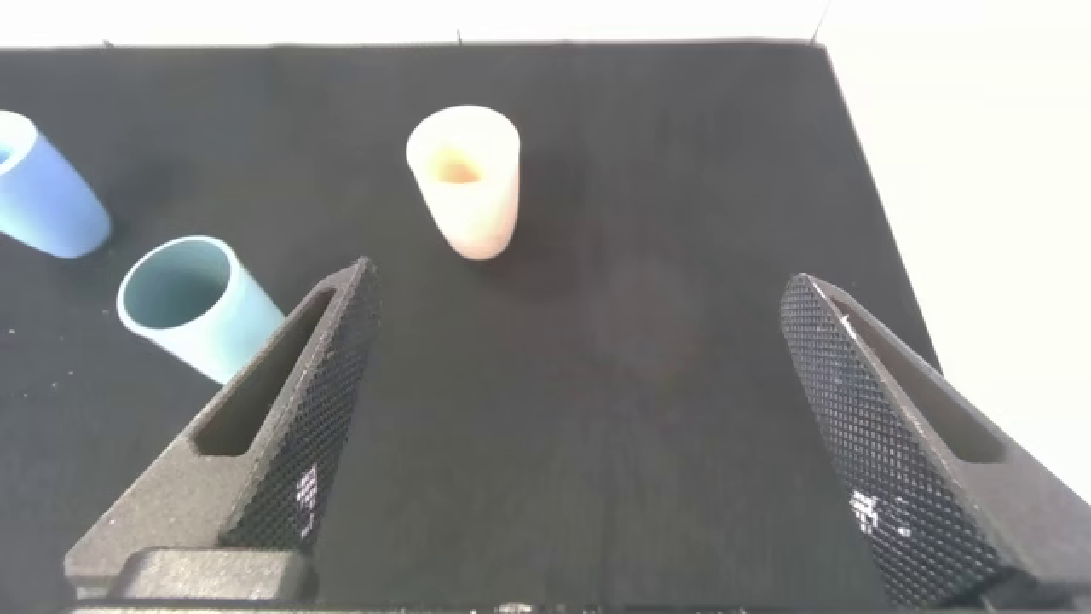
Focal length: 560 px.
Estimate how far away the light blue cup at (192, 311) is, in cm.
32.6
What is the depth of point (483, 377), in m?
0.415
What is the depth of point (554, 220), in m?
0.484
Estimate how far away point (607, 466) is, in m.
0.381
